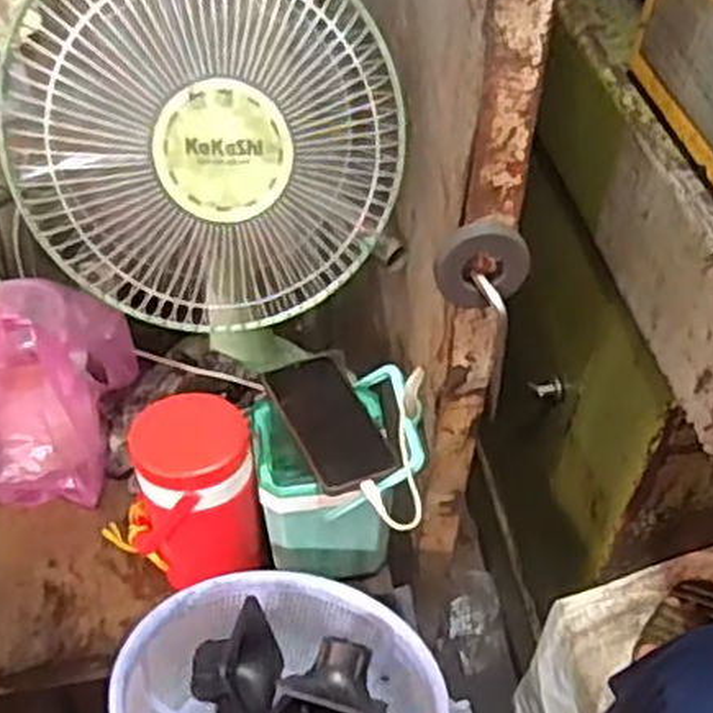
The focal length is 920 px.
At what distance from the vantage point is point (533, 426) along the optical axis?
1221 millimetres

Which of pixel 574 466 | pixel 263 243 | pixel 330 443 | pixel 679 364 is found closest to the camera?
pixel 679 364

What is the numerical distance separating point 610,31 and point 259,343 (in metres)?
0.505

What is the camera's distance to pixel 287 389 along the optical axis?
120.1cm

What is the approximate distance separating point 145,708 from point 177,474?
19.9 cm

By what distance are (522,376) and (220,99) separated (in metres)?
0.638

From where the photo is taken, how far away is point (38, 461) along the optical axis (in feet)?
3.249

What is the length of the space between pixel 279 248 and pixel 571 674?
0.563 metres

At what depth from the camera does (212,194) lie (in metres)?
0.804

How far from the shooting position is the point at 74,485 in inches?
39.15

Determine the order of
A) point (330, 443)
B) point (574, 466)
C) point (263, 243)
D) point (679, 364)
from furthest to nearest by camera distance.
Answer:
point (330, 443) → point (574, 466) → point (263, 243) → point (679, 364)

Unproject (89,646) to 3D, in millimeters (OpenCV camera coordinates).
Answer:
(-262, 288, 897)

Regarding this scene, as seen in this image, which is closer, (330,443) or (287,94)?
(287,94)

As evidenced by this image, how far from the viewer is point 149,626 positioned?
76.0cm

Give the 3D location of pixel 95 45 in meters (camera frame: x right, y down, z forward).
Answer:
(-0.203, -0.241, 0.770)

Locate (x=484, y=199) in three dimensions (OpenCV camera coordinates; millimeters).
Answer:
(91, -108, 654)

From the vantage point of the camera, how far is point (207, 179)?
31.51 inches

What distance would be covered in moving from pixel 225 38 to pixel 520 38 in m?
0.321

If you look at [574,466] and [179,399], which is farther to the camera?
[574,466]

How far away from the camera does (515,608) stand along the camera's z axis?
1.329 m

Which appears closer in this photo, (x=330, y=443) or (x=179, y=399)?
(x=179, y=399)

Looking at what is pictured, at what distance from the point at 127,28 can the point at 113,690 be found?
0.516 meters

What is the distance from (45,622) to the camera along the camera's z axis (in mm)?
914
